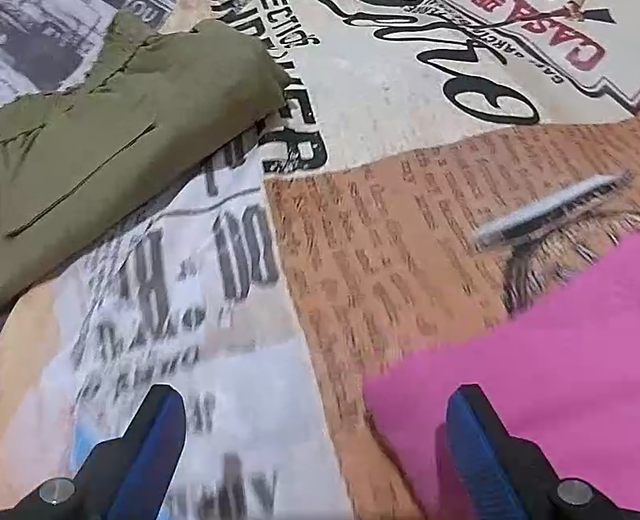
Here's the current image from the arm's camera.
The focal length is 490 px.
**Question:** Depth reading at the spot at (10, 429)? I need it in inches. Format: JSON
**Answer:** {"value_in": 7.4}

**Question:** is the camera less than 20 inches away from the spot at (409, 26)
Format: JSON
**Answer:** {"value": true}

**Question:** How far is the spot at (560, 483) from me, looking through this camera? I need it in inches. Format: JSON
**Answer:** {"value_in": 2.9}

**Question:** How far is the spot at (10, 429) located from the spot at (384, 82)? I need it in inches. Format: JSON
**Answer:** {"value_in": 11.5}

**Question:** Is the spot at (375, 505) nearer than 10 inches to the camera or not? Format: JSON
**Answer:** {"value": true}

